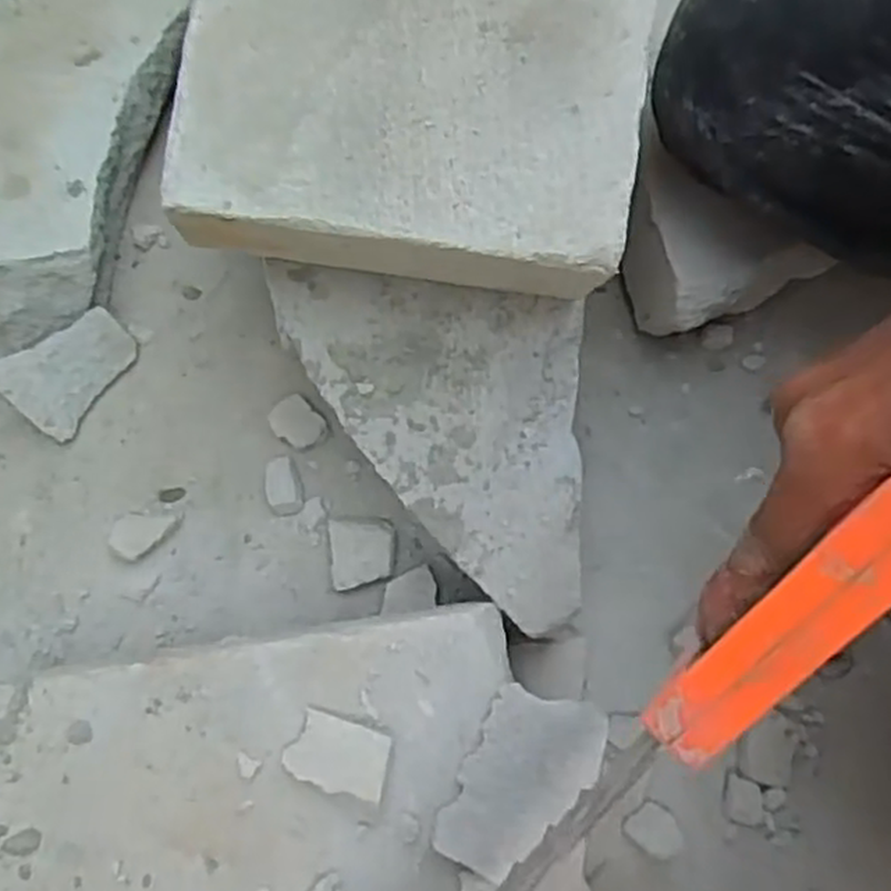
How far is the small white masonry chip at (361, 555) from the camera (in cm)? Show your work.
Edges: (345, 519), (345, 592)
Actual size ≈ 4.1 cm
Size in pixels = 592 − 519 = 73 px
Focal length ≈ 870 px
Distance = focal length × actual size / size in pixels = 870 × 4.1 / 73 = 48.9 cm
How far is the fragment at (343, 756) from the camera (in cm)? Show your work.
Edges: (283, 749), (384, 784)
Actual size ≈ 4.7 cm
Size in pixels = √((384 − 283)² + (784 − 749)²) = 107 px
Distance = focal length × actual size / size in pixels = 870 × 4.7 / 107 = 38.2 cm
